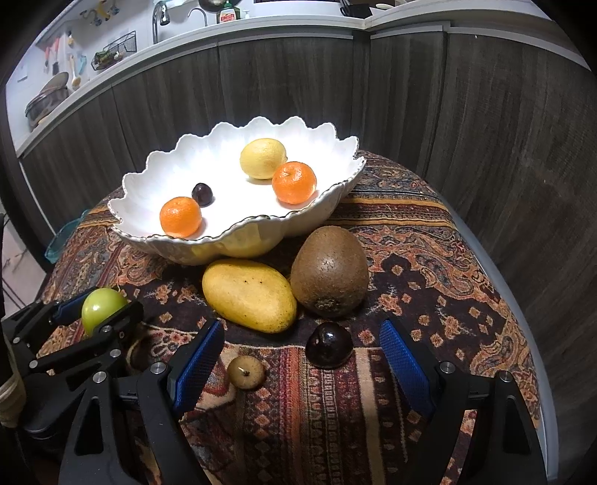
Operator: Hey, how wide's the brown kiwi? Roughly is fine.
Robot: 5 centimetres.
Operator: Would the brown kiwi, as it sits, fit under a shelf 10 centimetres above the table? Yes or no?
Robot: Yes.
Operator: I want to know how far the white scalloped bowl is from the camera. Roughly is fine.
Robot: 13 centimetres.
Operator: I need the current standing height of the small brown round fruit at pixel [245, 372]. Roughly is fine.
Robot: 2 centimetres.
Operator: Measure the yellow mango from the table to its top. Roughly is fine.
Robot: 3 centimetres.
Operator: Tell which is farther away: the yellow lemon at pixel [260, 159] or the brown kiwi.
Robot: The yellow lemon.
